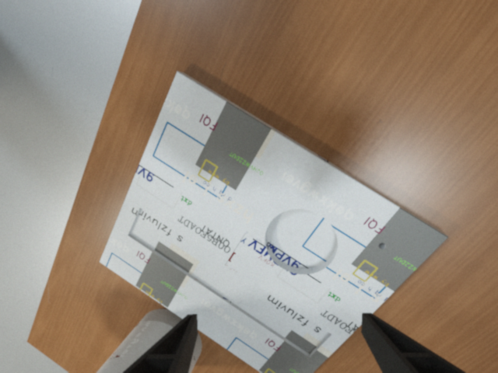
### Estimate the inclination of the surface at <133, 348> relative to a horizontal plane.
~90 deg.

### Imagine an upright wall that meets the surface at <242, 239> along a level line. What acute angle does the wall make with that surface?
~90 deg.

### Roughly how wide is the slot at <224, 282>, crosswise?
~1 in.

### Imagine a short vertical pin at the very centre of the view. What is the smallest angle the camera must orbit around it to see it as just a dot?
~22 deg.

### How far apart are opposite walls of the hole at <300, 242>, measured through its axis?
~2 in.

